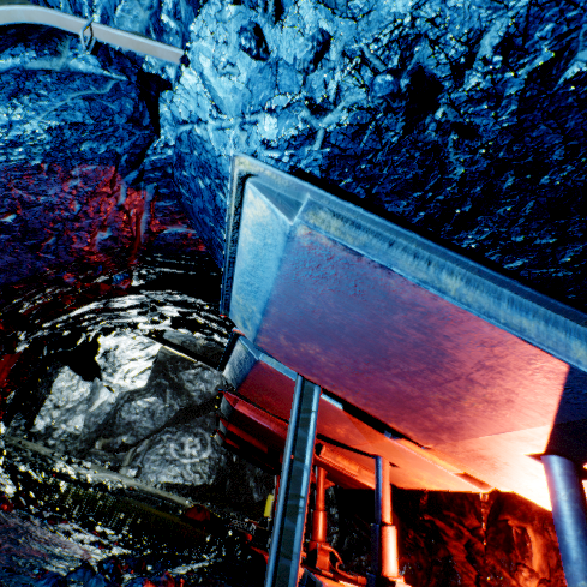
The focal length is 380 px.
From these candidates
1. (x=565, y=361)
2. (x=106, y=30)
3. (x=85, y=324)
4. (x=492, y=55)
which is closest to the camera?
(x=492, y=55)

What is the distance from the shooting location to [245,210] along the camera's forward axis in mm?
1895

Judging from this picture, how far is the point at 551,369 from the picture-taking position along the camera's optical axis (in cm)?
165

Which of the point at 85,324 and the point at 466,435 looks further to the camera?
the point at 85,324

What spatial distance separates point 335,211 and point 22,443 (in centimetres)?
1343

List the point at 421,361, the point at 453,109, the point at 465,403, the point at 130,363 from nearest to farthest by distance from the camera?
the point at 453,109 < the point at 421,361 < the point at 465,403 < the point at 130,363

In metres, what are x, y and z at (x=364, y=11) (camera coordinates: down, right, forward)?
(-0.95, 0.23, 1.34)

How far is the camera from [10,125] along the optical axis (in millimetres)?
2681

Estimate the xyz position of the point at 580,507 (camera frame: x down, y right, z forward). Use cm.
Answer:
(111, 147, 211)

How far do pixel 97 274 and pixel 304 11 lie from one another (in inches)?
129

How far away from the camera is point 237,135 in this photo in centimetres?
190

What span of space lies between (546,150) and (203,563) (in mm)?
4835

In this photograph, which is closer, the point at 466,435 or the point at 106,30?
the point at 466,435

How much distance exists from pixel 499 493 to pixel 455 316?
5.56 m

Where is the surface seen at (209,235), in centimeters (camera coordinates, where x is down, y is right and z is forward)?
(-43, -64, 285)

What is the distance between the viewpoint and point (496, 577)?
546 cm

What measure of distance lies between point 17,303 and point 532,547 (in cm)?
668

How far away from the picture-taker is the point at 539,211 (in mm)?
1479

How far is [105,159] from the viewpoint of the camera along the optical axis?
3.13m

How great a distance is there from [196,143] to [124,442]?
17428mm

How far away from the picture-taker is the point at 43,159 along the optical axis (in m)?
2.89

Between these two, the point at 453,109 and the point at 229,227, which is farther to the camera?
the point at 229,227

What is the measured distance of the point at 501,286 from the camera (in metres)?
1.67
